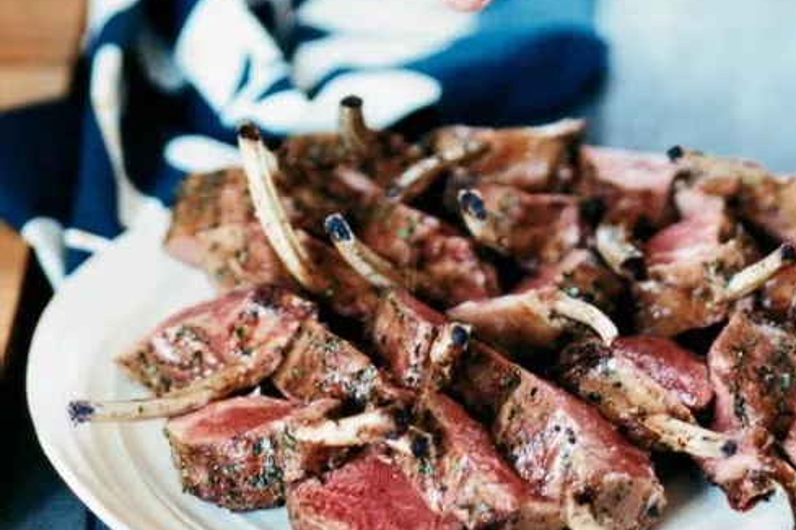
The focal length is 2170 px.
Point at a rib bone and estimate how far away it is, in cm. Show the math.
Pixel: (186, 394)
Endpoints: (74, 421), (279, 364)
Apparent size = √((279 − 74)² + (421 − 364)²) = 213 px
Actual size ≈ 6.5 cm
Depth = focal length × actual size ÷ apparent size = 2170 × 6.5 ÷ 213 = 66.2 cm
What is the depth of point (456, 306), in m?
0.697
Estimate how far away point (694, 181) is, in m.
0.746
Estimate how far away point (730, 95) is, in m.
0.969
